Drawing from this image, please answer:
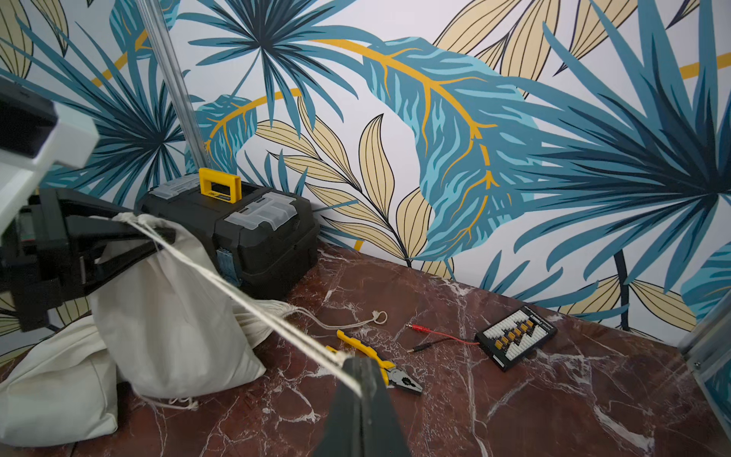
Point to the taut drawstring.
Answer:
(264,315)

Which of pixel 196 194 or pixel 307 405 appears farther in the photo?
pixel 196 194

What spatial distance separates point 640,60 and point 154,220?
0.635 metres

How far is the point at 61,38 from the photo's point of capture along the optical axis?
1.648 ft

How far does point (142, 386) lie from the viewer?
294mm

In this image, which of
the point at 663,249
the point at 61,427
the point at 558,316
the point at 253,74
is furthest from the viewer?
the point at 253,74

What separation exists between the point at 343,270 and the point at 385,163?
0.881 ft

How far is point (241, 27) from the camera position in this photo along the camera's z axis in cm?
56.4

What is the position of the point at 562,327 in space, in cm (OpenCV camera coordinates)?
(40.2, 19.0, 50.7)

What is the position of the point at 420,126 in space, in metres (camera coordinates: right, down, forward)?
(0.121, -0.181, 0.508)

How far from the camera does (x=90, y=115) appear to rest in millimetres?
563

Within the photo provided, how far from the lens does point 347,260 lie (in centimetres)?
68.7

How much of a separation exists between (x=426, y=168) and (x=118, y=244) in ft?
1.613

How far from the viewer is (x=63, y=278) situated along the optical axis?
0.635ft

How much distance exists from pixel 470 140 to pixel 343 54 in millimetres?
290

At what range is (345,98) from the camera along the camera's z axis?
1.779 ft

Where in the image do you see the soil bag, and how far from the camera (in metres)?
[169, 316], 0.292 metres

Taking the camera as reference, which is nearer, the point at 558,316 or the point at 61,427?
the point at 61,427

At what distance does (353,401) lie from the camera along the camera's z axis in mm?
72
